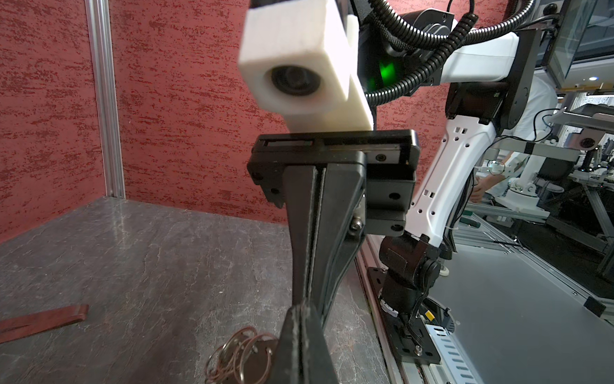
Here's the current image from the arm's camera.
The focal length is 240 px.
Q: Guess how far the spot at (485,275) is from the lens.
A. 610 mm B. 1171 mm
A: A.
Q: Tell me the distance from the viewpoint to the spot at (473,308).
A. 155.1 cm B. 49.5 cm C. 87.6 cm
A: B.
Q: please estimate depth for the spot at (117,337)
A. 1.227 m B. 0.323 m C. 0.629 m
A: B.
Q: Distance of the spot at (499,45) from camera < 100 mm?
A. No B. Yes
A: A.
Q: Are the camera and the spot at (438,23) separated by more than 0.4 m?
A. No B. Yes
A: A.
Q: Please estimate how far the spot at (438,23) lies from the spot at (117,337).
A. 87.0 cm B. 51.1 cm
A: B.
